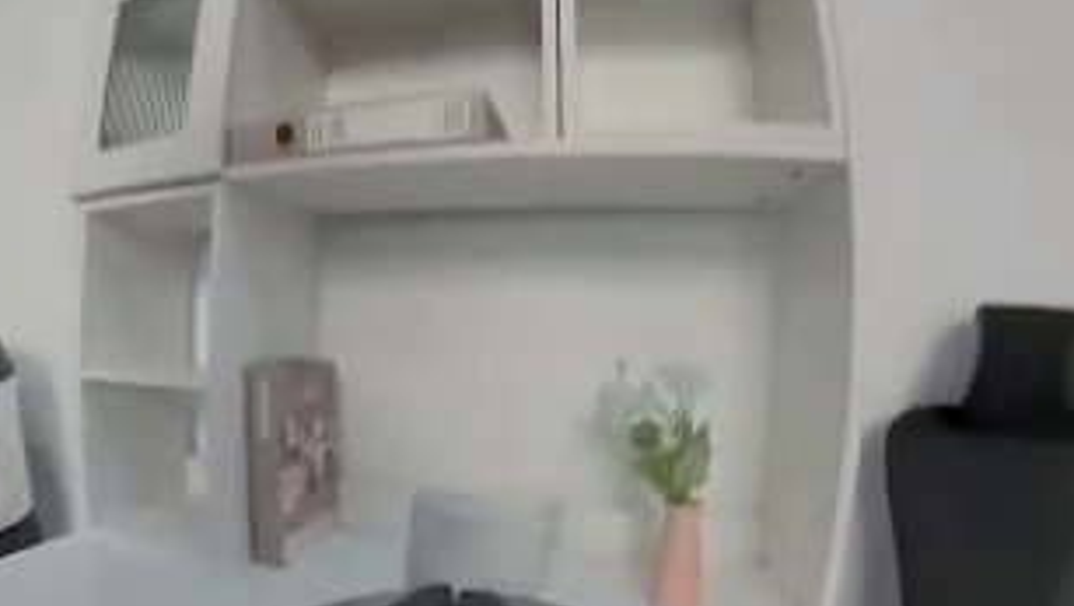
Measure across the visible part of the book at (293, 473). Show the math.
Physical size ≈ 25.3 cm
Edges: (293, 359), (293, 537)
Size in pixels = 537 - 359 = 178 px
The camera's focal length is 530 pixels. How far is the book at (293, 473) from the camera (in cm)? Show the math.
Distance from the camera = focal length * physical size / size in pixels = 530 * 25.3 / 178 = 75.3 cm
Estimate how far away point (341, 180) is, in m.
0.629
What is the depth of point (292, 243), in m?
0.768
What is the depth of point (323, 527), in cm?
78.6
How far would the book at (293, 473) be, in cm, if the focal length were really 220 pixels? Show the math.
Distance from the camera = focal length * physical size / size in pixels = 220 * 25.3 / 178 = 31.3 cm
